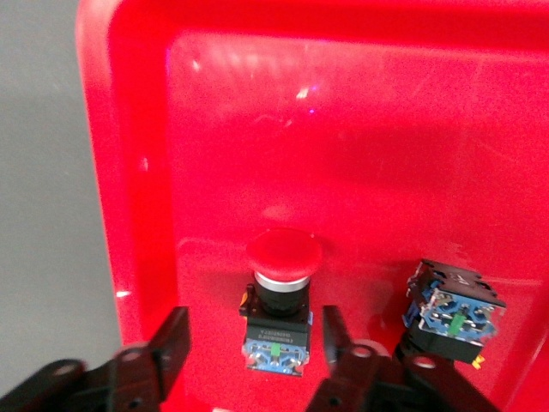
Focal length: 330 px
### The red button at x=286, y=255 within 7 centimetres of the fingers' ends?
yes

